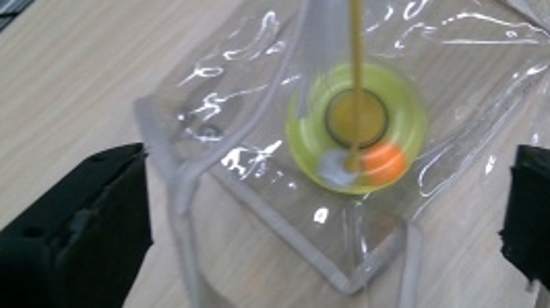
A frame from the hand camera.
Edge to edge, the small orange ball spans three centimetres.
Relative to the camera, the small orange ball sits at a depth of twenty-seven centimetres.
